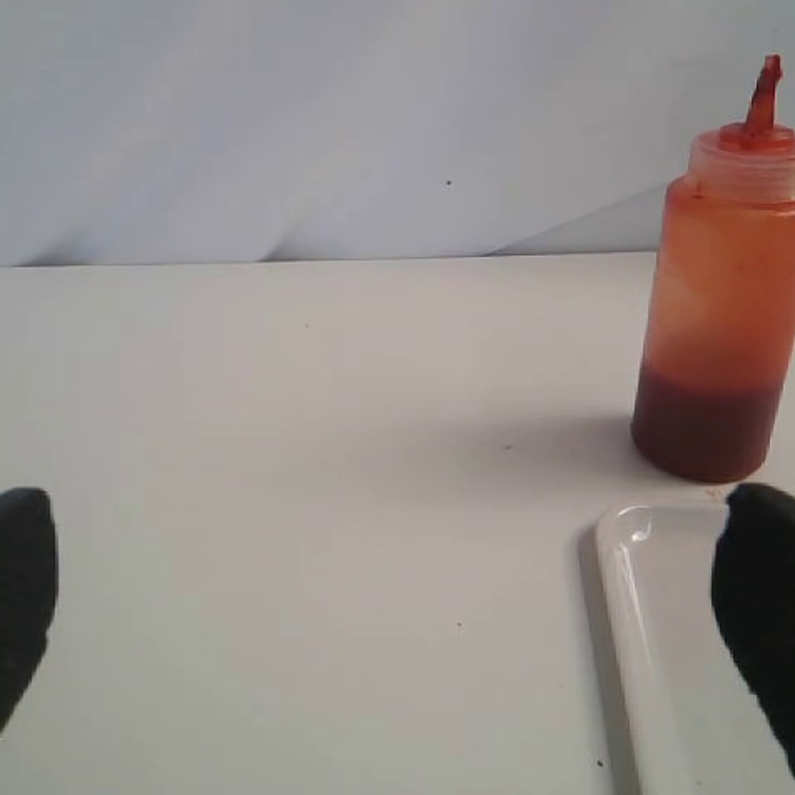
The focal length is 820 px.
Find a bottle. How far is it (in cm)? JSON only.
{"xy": [722, 303], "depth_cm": 39.6}
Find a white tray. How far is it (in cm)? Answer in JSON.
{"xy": [637, 580], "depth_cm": 38.5}
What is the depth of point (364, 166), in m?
0.683
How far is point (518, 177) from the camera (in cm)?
69.5
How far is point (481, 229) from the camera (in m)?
0.720
